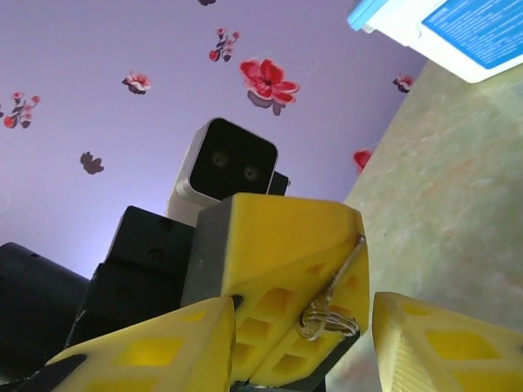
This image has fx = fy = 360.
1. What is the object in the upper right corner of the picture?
A white container with a blue label.
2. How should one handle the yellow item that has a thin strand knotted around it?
Gently, without snagging the strand.
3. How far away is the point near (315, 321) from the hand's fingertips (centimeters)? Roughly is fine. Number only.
1
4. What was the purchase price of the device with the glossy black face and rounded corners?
The photo does not reveal its price.
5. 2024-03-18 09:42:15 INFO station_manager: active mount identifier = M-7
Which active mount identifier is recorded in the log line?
The recorded active mount identifier is M-7.
